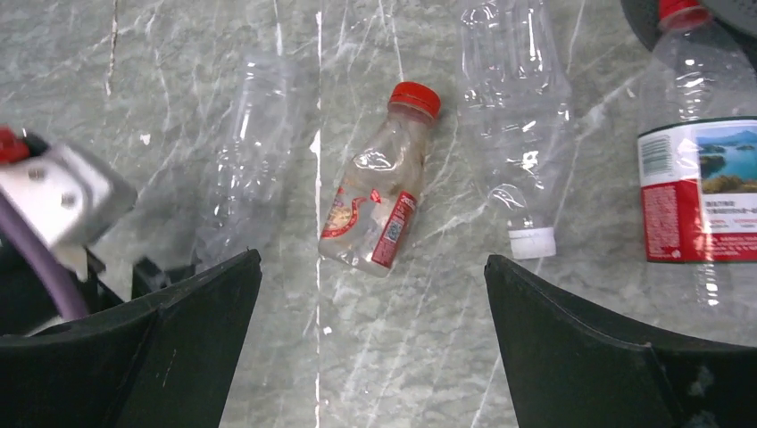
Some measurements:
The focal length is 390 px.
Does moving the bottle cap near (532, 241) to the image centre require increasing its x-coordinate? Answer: No
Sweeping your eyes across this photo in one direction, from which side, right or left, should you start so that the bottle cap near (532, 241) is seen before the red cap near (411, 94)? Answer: Right
